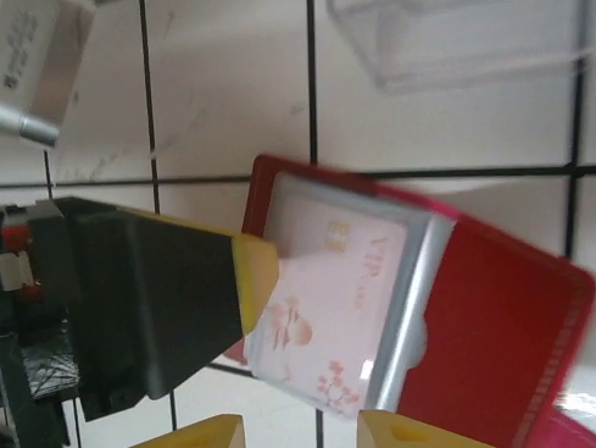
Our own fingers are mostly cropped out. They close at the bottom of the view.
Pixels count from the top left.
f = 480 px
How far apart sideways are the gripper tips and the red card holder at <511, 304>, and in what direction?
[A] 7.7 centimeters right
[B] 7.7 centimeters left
A

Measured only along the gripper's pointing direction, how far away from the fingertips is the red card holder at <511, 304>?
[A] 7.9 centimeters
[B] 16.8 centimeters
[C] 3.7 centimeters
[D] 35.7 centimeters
A

